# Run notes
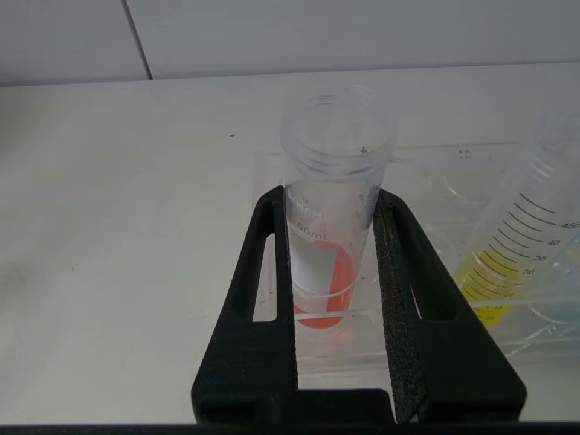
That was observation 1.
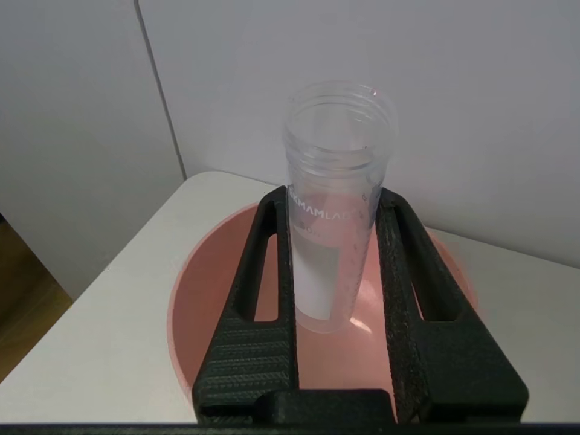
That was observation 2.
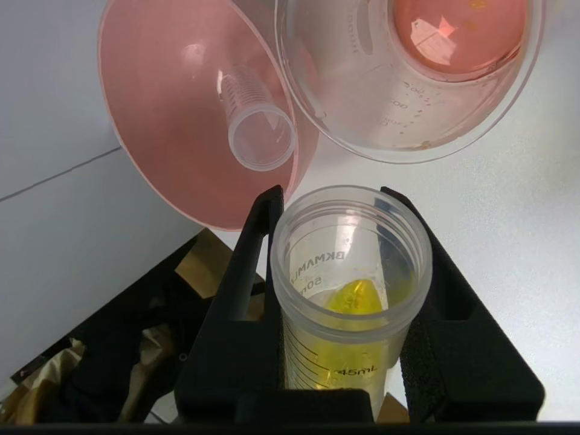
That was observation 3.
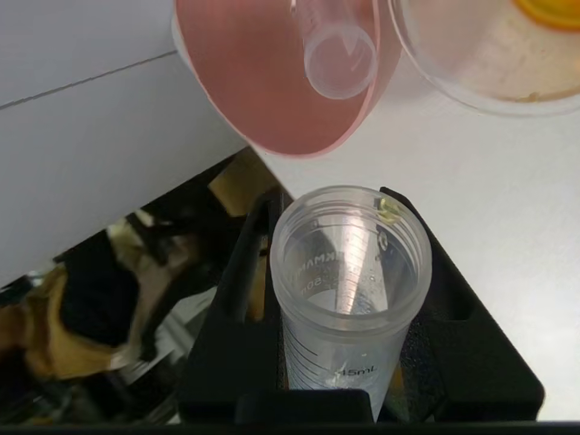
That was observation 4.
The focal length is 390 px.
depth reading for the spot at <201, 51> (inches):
10.2
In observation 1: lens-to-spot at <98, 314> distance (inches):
8.7
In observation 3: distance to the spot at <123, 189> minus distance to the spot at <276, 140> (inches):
12.1
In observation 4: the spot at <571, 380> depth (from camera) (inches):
10.9
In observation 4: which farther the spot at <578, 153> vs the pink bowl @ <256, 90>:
pink bowl @ <256, 90>
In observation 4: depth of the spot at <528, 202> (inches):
9.2
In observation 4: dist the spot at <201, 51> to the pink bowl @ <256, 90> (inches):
1.7
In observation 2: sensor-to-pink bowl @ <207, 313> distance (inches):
8.7
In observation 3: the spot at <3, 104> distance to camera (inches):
11.2
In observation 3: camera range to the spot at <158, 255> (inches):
30.0
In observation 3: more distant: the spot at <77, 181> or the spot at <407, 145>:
spot at <77, 181>
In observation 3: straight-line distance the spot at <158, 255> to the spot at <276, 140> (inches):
25.0
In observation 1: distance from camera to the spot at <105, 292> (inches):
9.0
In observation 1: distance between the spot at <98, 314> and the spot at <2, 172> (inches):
5.9
